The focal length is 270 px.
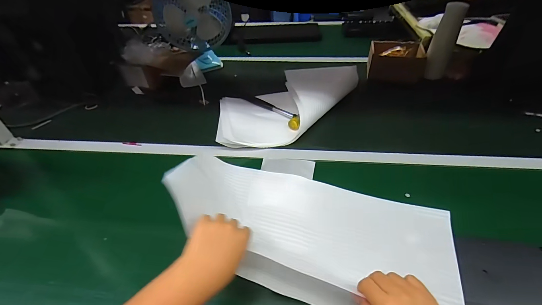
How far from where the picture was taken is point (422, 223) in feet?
1.462

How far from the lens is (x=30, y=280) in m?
0.659

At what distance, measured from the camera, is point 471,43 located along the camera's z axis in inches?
31.97

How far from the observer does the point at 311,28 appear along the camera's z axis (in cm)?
119.9

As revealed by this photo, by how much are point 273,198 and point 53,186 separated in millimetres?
678

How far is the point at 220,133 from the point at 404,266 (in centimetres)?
46.6

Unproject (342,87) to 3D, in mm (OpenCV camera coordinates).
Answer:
(204, -184, 757)

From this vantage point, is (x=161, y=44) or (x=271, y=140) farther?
(x=161, y=44)

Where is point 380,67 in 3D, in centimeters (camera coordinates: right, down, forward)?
(35.2, -27.2, 85.7)

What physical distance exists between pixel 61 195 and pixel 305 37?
3.471 ft

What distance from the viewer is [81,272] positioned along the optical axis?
2.926ft

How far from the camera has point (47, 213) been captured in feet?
2.489

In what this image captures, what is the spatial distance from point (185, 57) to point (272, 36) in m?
0.453

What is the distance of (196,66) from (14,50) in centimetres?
47.6

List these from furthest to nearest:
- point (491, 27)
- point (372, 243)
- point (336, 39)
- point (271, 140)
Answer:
point (336, 39), point (491, 27), point (271, 140), point (372, 243)

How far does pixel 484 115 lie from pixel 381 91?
290 mm

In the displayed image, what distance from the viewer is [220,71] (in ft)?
3.103

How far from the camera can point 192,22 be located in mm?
785

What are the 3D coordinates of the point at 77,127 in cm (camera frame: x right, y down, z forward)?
(-56.9, -7.4, 78.2)

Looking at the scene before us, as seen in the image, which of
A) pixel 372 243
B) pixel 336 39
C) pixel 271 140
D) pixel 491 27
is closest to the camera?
pixel 372 243

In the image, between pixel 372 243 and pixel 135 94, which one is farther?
pixel 135 94

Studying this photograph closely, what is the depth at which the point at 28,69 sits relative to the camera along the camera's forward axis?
758 mm

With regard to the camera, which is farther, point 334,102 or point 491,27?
point 491,27
